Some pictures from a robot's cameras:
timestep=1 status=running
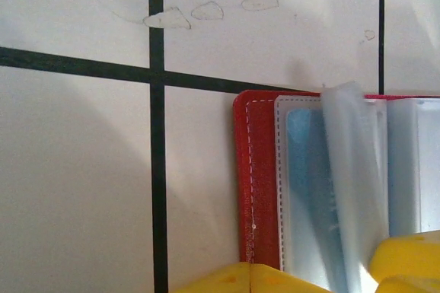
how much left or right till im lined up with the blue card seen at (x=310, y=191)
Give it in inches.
right by 0.8
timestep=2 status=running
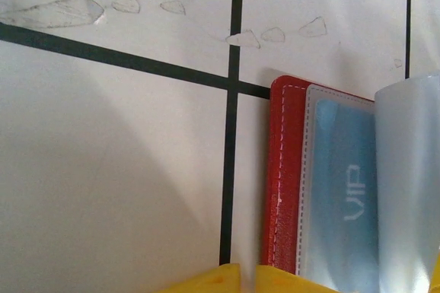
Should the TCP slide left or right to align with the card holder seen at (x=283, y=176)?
right
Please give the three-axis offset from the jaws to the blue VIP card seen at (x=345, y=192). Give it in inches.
right by 1.5 / up by 0.6 / forward by 1.1
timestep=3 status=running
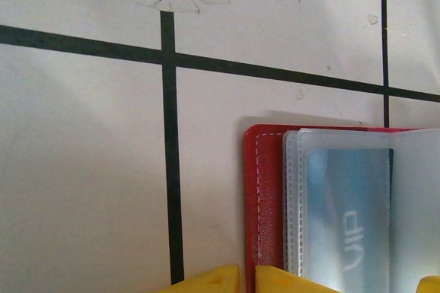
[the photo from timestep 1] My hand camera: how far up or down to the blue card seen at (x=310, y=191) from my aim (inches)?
up by 0.9
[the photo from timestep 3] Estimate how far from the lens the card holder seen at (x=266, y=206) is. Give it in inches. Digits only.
3.8
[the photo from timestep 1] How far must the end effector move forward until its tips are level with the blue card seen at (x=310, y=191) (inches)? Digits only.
0.6
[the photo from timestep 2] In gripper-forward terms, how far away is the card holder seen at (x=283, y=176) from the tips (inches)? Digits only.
0.7
